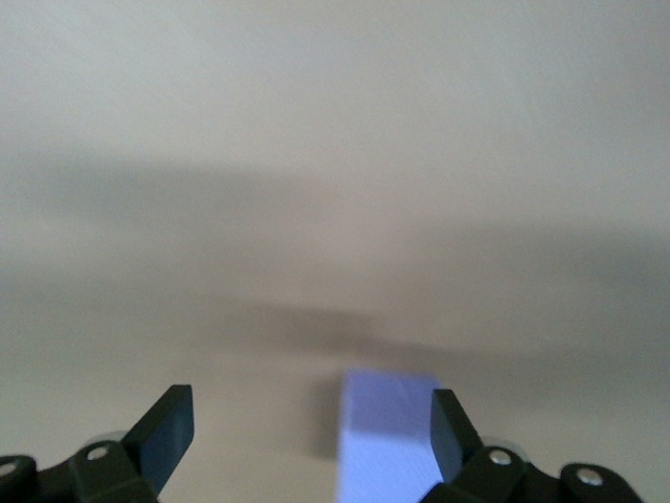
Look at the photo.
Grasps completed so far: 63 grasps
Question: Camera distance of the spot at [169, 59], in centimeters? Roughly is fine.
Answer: 21

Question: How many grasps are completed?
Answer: 63 grasps

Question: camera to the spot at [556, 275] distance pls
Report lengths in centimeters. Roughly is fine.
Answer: 23

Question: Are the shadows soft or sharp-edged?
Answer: The shadows across the background are mostly soft and blurry.

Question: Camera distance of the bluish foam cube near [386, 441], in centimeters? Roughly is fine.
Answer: 19

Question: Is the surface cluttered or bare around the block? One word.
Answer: Bare

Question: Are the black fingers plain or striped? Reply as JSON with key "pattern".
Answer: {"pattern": "plain"}

